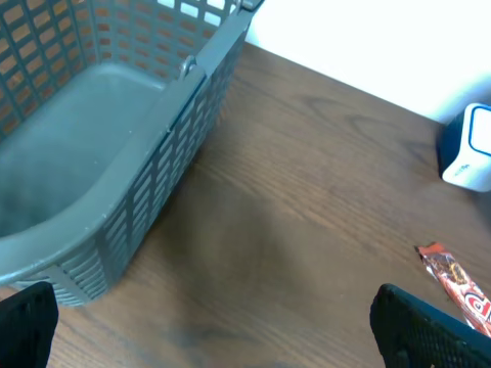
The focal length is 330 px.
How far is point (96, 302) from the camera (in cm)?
38.3
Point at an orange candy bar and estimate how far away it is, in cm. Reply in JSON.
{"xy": [470, 296], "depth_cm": 43.8}
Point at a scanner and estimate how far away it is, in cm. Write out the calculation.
Position in the image: (482, 148)
Endpoints: (476, 103), (476, 190)
Span in the image = 190 - 103 = 87 px
Real span ~ 14.3 cm
Depth = focal length * real span / span in the image = 330 * 14.3 / 87 = 54.2 cm
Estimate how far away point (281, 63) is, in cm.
66.8
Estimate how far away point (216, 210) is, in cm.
47.0
